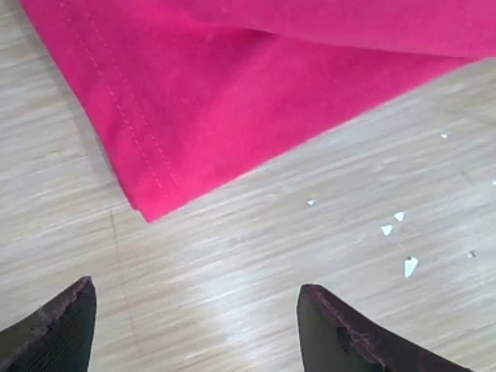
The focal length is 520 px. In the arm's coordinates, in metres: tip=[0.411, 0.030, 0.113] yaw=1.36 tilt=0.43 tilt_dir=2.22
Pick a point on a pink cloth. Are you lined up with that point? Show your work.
Pink cloth: pixel (214, 36)
Going straight down, the gripper lands at: (141, 160)
Error right in the image ≈ 0.033 m
Error up in the image ≈ 0.049 m
Image right, in the arm's axes = (cos(yaw), sin(yaw)) = (cos(1.36), sin(1.36)) = (0.209, 0.978)
Image up, in the arm's axes = (-sin(yaw), cos(yaw)) = (-0.978, 0.209)
Move = error right × image right + error up × image up = 0.033 × (0.209, 0.978) + 0.049 × (-0.978, 0.209) = (-0.041, 0.043) m
New position = tip + move = (0.411, 0.030) + (-0.041, 0.043) = (0.370, 0.073) m
Distance to move = √((-0.041)² + 0.043²) = 0.059 m
Lined up (within 0.02 m)? 0.059 ≥ 0.02, so no
